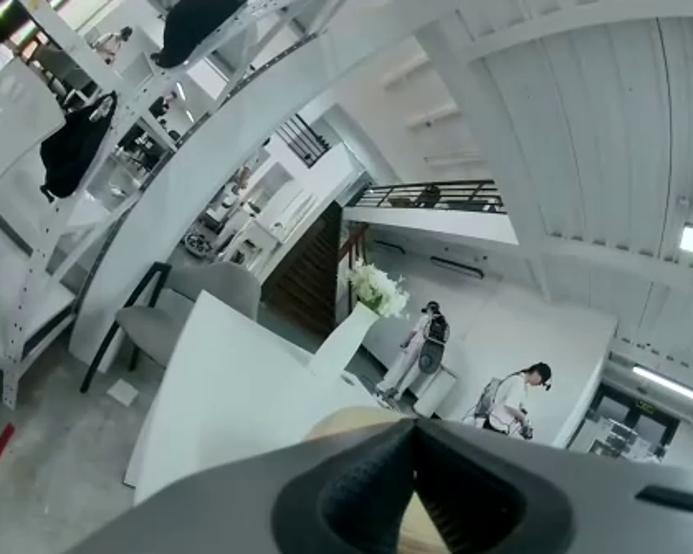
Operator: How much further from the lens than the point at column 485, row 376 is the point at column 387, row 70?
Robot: 9.1 ft
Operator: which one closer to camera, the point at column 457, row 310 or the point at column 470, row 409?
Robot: the point at column 470, row 409
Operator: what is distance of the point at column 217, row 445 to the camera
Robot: 0.8 ft
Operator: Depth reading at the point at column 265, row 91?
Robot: 3.1 ft
